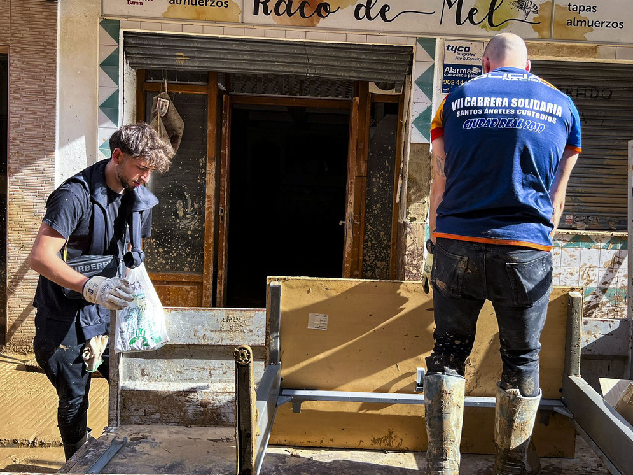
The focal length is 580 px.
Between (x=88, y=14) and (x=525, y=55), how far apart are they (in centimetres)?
503

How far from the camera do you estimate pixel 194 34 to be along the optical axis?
20.1 ft

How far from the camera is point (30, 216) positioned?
19.9ft

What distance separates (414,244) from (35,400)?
12.9ft

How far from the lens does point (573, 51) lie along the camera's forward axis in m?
6.16

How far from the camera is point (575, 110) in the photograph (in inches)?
96.0

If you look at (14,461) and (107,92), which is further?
(107,92)

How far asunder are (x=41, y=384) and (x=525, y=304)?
4841 mm

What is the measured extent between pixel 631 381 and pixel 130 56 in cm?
557

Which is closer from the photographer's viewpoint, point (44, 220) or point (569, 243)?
point (44, 220)

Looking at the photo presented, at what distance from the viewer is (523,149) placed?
7.28 ft

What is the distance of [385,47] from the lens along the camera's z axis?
244 inches

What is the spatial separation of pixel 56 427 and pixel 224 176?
3.34 meters

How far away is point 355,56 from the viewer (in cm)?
620

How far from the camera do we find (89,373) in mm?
3393

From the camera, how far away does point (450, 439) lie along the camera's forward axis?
226 cm

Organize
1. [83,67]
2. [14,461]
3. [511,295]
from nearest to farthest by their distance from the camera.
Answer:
[511,295]
[14,461]
[83,67]

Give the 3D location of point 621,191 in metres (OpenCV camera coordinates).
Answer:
(3.52, -0.52, 6.47)

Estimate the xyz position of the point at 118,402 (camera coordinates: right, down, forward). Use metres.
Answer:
(-1.03, 0.86, 3.09)

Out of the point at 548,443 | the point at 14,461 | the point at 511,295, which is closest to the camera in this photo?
the point at 511,295

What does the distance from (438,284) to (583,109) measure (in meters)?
5.04

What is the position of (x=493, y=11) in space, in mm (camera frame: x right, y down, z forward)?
(1899, -2421, 6043)

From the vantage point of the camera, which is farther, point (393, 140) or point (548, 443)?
point (393, 140)
